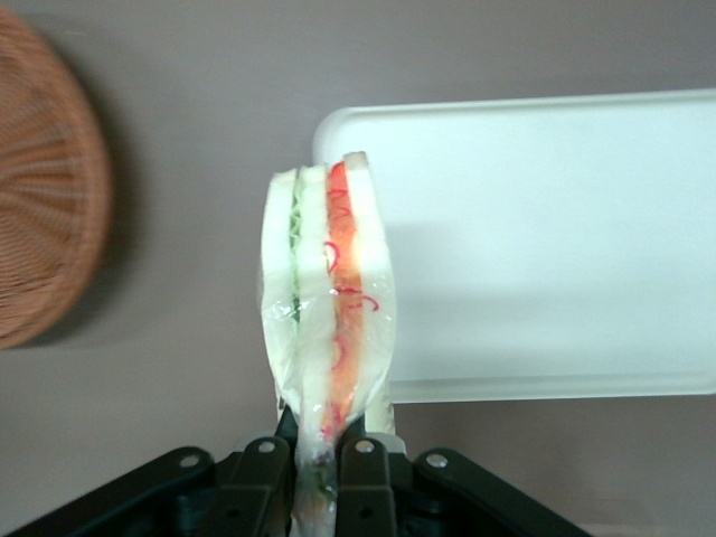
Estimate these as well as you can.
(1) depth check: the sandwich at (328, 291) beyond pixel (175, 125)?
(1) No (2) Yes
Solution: (1)
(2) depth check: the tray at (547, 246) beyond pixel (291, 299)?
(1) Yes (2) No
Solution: (1)
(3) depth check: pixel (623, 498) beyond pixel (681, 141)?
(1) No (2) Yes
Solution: (2)
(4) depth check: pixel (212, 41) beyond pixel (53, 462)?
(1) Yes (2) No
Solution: (2)
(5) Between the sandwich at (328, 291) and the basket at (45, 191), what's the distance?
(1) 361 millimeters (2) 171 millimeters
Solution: (1)
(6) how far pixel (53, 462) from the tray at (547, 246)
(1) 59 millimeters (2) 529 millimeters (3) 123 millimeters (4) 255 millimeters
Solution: (2)
